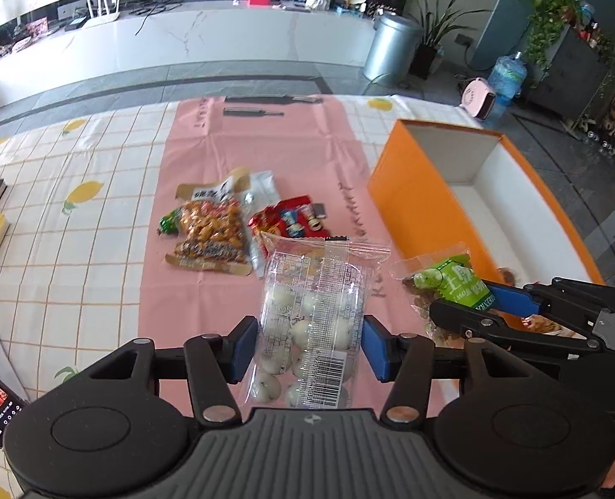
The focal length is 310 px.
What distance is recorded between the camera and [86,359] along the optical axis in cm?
23.0

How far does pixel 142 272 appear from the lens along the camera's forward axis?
293 mm

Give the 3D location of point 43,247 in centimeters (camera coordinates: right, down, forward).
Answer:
(-32.1, -0.2, 27.9)

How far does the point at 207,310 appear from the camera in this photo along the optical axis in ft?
0.939

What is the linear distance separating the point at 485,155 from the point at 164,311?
0.493 m

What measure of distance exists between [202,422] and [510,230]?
49.9 centimetres

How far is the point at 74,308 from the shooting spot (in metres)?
0.253

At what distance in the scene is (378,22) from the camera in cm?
132.5

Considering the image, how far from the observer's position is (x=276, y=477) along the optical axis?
43 mm

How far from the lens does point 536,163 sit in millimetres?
1506

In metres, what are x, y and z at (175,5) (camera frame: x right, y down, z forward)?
(-0.706, -1.294, 1.167)

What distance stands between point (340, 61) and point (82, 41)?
4.745ft

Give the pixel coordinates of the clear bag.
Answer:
(311,325)

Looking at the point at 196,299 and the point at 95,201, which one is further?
the point at 95,201

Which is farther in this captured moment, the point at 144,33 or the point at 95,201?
the point at 144,33

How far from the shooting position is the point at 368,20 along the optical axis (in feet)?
4.528

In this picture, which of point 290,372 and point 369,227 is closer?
point 290,372

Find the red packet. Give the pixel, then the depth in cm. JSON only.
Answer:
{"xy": [288, 225], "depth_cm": 31.4}

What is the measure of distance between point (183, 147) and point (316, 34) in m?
1.447
